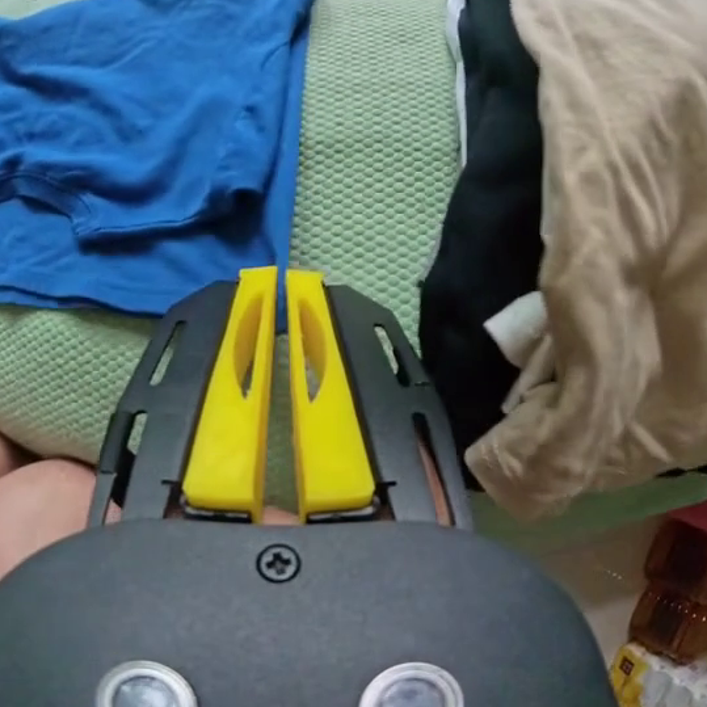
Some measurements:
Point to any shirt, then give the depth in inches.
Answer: column 102, row 133, 7.5 inches
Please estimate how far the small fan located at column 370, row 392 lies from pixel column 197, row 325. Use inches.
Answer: No small fan in view, so I can't say.
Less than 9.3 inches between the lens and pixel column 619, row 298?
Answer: Yes
